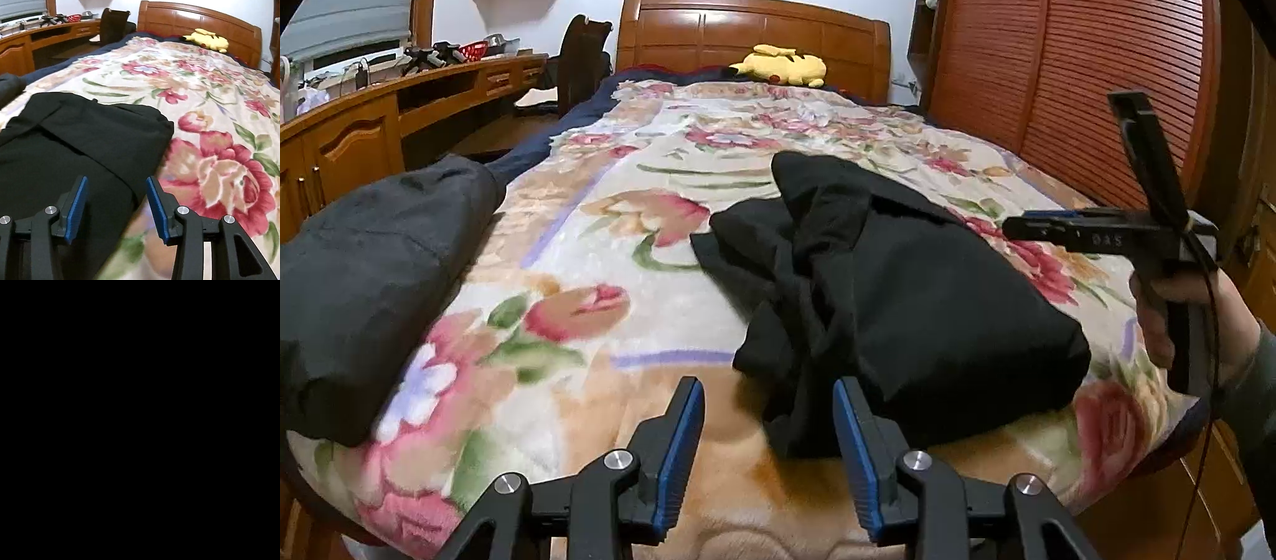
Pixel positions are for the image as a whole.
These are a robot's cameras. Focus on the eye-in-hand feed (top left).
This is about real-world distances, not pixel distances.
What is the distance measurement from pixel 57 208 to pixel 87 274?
7.5 cm

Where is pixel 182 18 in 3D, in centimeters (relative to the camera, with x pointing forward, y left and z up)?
(129.3, -47.7, 119.8)

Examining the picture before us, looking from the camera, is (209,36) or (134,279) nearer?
(134,279)

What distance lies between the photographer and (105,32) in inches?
43.38

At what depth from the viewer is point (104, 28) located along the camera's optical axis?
3.521ft

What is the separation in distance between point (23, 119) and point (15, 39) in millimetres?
1143

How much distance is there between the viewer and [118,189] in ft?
0.516

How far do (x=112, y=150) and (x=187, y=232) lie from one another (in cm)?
13.5

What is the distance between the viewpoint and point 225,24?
116.0cm

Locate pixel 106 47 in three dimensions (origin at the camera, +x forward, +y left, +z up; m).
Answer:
(1.021, 0.214, 0.652)

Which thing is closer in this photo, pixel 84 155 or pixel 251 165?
pixel 84 155

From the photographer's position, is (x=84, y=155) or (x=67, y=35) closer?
(x=84, y=155)

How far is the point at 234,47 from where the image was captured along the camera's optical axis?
3.977 feet

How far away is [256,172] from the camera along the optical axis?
211mm

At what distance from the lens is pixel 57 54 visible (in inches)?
49.16

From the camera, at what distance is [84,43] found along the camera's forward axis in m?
1.469

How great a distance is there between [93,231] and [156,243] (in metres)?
0.061
